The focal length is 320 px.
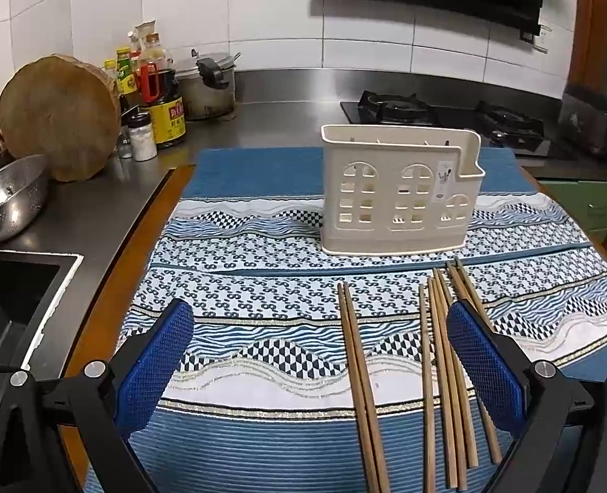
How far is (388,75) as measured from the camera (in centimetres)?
96.5

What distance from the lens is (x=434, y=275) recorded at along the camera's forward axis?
0.35 meters

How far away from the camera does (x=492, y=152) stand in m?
0.57

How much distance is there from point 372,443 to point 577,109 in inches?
48.62

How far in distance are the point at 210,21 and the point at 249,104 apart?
339 mm

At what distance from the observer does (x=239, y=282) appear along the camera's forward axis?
1.130 ft

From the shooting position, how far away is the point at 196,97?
31.55 inches

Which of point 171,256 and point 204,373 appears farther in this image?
point 171,256

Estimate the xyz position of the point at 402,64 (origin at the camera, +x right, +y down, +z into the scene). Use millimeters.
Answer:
(353, -650, 959)

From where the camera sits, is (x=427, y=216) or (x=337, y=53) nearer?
(x=427, y=216)

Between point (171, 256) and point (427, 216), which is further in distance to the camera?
point (171, 256)

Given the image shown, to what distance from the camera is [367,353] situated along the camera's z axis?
0.28m

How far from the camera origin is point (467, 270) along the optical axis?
355 millimetres

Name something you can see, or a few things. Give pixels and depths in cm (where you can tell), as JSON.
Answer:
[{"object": "cream plastic utensil holder", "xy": [399, 197], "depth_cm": 32.9}, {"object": "gas hob", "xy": [450, 118], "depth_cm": 90.7}, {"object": "steel colander", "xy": [5, 200]}, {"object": "round wooden block", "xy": [59, 118], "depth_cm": 48.8}]

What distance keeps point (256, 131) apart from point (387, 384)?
70.1 centimetres

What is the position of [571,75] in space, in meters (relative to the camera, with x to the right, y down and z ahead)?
(1.239, -0.751, 0.885)

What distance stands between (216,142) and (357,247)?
1.702ft

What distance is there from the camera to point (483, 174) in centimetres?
31.7
